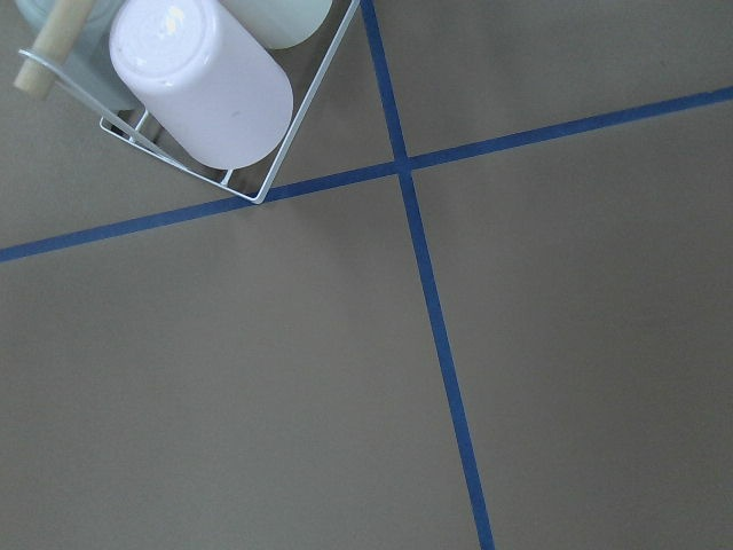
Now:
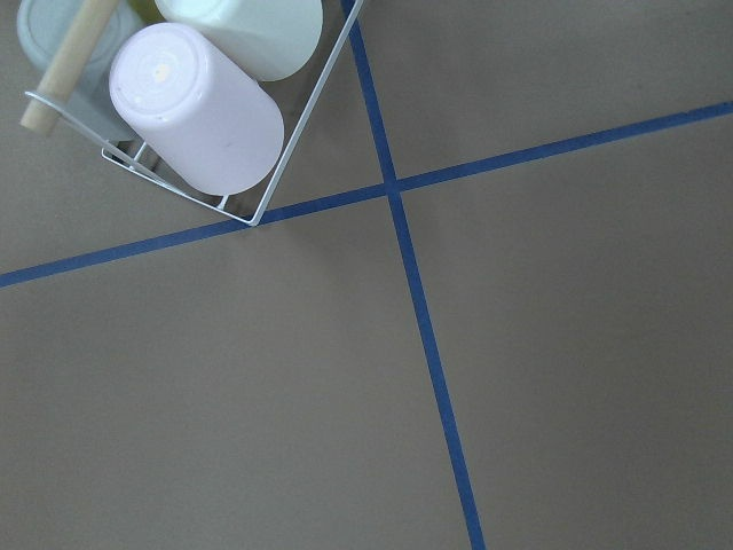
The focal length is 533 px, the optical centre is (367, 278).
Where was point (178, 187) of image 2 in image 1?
[180, 161]
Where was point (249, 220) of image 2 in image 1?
[253, 197]
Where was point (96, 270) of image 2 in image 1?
[94, 247]
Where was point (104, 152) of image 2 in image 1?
[103, 123]
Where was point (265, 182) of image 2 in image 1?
[271, 157]
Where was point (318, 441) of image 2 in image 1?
[323, 427]
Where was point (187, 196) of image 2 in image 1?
[189, 171]
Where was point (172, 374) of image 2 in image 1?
[172, 355]
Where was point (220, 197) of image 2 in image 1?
[224, 172]
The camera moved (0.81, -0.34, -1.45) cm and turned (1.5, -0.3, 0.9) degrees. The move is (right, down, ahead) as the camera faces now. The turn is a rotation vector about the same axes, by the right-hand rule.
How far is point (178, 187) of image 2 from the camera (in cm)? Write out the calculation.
Match in image 1: (180, 161)
Lens distortion: small
Without the rotation = (180, 161) rotated by (-1.5, 0.3, -0.9) degrees = (182, 179)
Disparity in y = 179 - 187 = -8 px, too small to triangulate
Depth ≈ 42.3 cm
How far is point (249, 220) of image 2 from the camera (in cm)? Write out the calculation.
Match in image 1: (253, 197)
Lens distortion: small
Without the rotation = (253, 197) rotated by (-1.5, 0.3, -0.9) degrees = (255, 213)
Disparity in y = 213 - 220 = -7 px, too small to triangulate
Depth ≈ 41.8 cm
